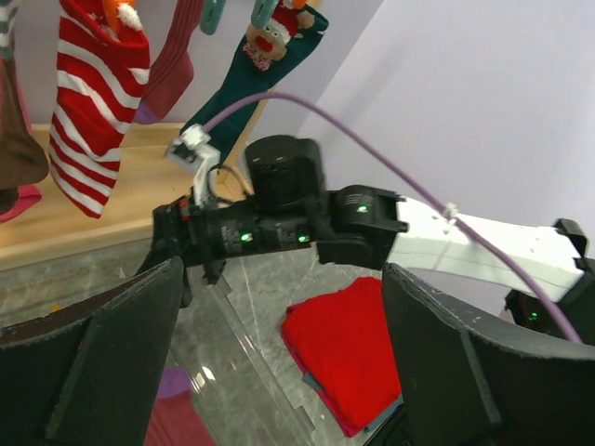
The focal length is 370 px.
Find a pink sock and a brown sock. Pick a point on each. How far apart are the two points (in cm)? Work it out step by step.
Pink sock: at (172, 72), depth ≈ 59.4 cm
Brown sock: at (23, 160), depth ≈ 34.2 cm
Difference in the image plane ≈ 19.8 cm
Depth difference = 59.4 - 34.2 = 25.2 cm
Total distance = √(difference in the image plane² + depth difference²) = √(19.8² + 25.2²) = 32.0 cm
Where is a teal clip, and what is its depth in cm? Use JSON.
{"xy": [261, 20], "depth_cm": 31.9}
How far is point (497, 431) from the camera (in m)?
0.067
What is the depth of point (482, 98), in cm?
74.9
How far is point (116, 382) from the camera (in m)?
0.096
